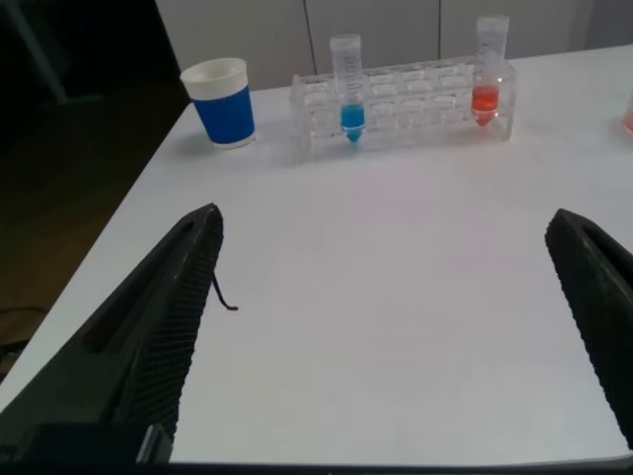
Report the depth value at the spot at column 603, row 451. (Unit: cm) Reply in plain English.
I'd estimate 21.6 cm.
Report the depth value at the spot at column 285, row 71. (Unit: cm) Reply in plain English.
I'd estimate 134.1 cm.
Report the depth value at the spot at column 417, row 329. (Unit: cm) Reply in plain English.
I'd estimate 29.4 cm.
